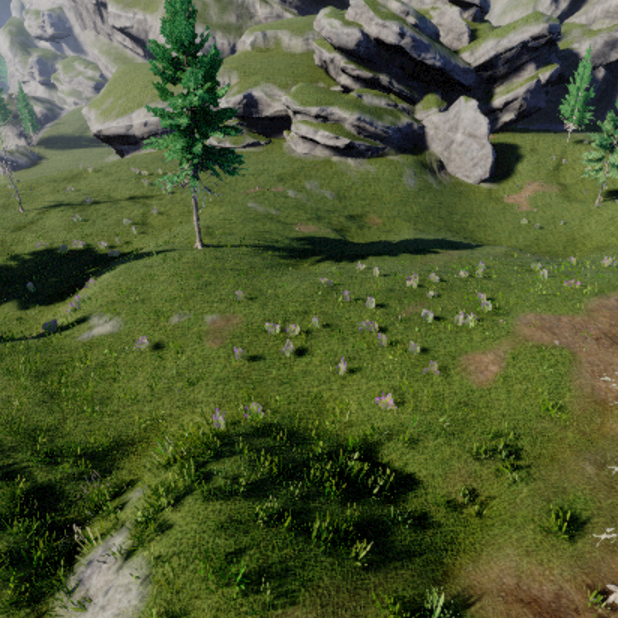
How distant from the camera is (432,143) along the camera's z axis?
52.0m

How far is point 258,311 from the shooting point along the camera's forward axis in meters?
23.1

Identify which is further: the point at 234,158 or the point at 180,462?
the point at 234,158

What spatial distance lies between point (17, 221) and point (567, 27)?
68.6 m

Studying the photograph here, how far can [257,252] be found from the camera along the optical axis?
30.6 metres

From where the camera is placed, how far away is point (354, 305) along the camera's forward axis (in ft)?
77.9

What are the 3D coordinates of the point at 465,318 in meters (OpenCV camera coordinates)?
(7.10, 0.36, 21.26)

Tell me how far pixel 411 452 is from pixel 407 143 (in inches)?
1731

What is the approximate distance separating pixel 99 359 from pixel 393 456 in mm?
12381

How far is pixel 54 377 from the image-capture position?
19.4 metres

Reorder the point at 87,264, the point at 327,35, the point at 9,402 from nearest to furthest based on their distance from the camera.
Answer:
1. the point at 9,402
2. the point at 87,264
3. the point at 327,35

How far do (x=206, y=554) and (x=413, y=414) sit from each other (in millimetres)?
8057

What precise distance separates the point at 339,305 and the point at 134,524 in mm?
13390

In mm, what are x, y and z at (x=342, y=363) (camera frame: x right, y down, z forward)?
(1360, 1987, 18632)

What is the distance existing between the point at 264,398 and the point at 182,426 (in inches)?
118

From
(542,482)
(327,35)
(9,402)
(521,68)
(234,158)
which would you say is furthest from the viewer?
(521,68)

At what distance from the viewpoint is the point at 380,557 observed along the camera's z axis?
39.4 feet

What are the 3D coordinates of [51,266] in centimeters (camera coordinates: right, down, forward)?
(-1580, -286, 3103)

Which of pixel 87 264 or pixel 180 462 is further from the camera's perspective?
pixel 87 264

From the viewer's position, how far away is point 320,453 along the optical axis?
50.6ft

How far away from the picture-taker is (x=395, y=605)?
10.8 meters

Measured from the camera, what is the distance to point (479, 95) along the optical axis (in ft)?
181

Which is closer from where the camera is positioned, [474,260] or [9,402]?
[9,402]
